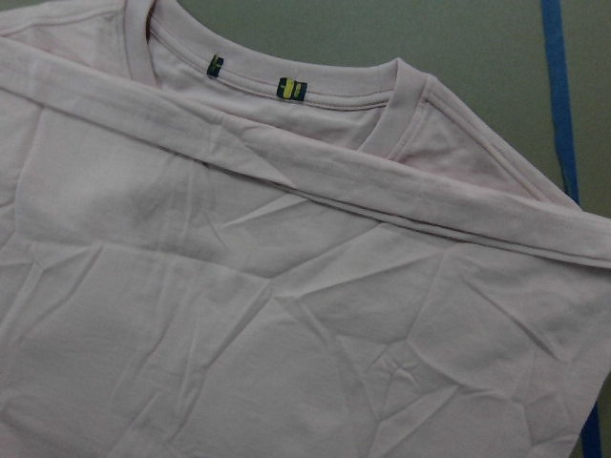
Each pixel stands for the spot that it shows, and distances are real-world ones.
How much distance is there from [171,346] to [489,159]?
229 millimetres

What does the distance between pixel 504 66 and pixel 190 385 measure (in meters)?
0.273

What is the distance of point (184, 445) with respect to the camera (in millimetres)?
294

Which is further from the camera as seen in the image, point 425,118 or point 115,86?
point 115,86

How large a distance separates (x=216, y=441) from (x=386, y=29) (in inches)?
10.98

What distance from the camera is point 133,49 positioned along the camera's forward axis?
27.8 cm

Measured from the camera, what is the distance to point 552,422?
257 millimetres

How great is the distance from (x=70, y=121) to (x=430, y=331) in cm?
26.4

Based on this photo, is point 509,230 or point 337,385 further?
point 337,385

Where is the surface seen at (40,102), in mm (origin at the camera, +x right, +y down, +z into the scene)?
(-175, -82, 290)

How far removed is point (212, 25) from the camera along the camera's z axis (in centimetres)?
27.2

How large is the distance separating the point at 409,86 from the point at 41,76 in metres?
0.236

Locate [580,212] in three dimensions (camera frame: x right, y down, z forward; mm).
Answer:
(153, -9, 247)

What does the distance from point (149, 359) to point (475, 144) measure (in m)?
0.245

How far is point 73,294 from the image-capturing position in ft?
0.973

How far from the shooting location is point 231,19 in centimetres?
27.0

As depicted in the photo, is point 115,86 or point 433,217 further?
point 115,86

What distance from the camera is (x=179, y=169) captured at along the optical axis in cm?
27.9

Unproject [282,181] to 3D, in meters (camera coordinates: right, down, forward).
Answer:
(-0.015, -0.028, 0.272)

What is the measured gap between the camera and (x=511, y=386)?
26.0cm

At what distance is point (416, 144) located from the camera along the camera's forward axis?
25.8 centimetres
